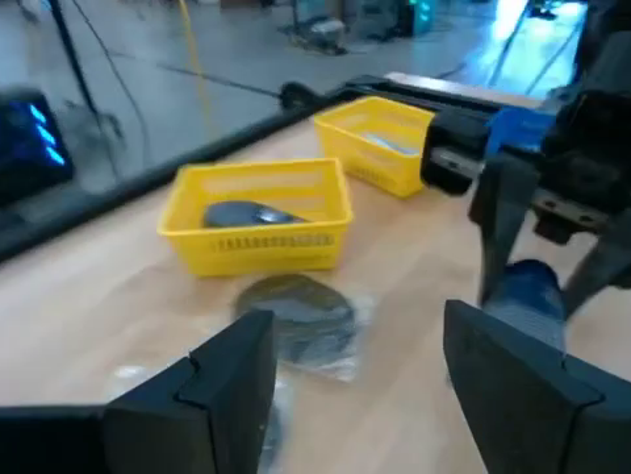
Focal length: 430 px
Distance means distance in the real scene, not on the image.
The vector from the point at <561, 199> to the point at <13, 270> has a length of 45 centimeters.
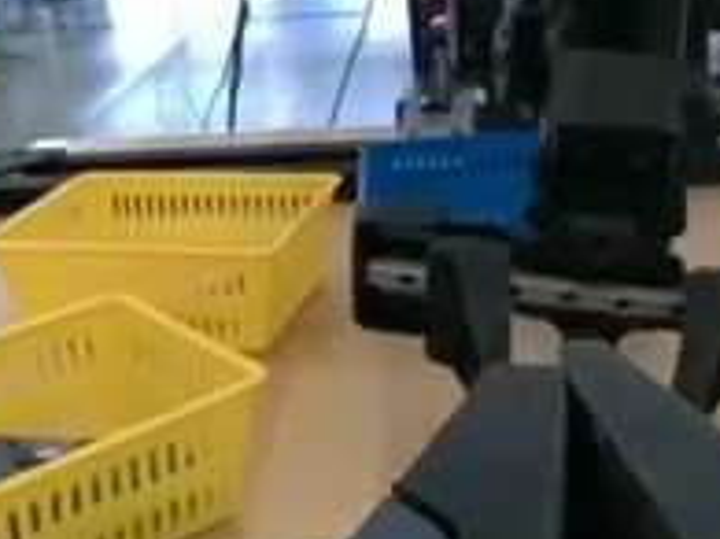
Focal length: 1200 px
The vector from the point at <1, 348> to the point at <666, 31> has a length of 29 centimeters.
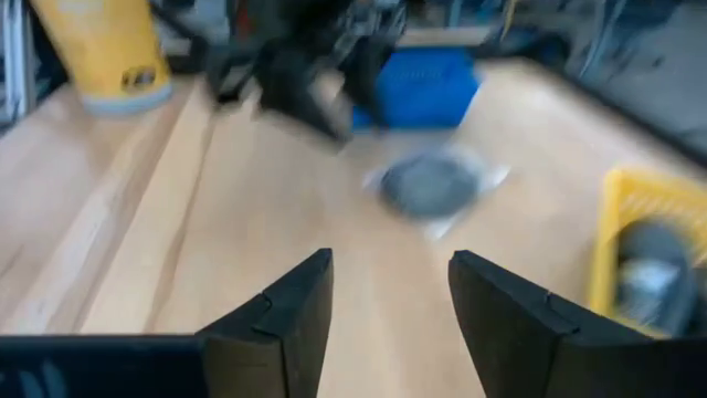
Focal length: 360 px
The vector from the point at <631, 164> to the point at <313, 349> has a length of 42 centimeters.
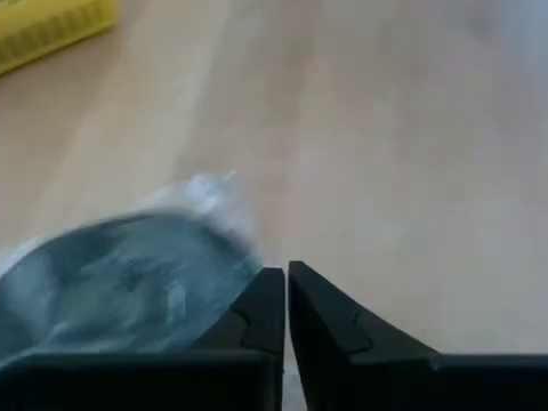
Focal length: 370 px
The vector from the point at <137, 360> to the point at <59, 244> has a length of 11 centimeters.
